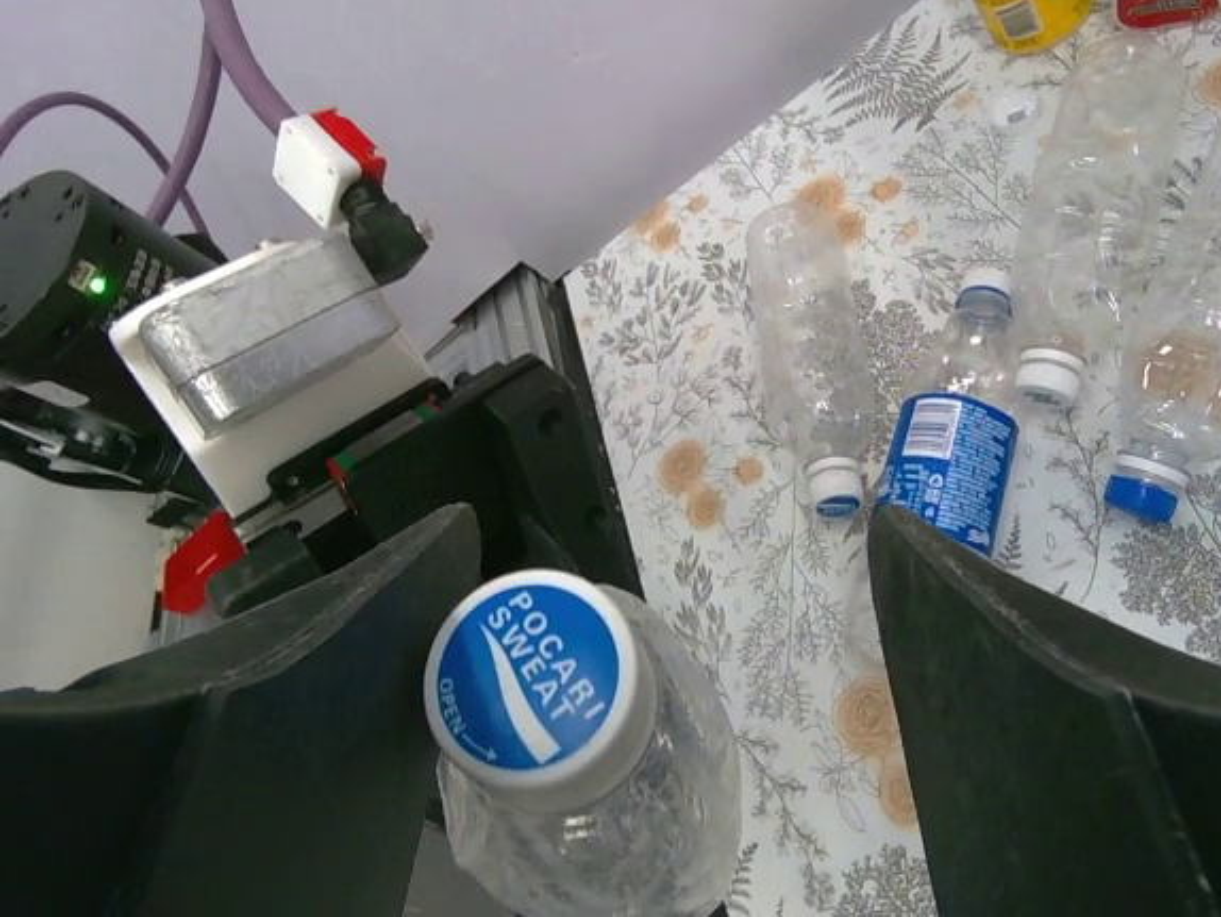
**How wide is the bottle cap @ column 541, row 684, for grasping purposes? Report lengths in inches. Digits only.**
1.1

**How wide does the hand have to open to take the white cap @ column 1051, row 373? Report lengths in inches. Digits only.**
1.2

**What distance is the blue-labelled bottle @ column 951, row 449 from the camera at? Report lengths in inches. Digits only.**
16.5

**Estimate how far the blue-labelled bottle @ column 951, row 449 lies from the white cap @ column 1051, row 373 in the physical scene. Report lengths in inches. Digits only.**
2.4

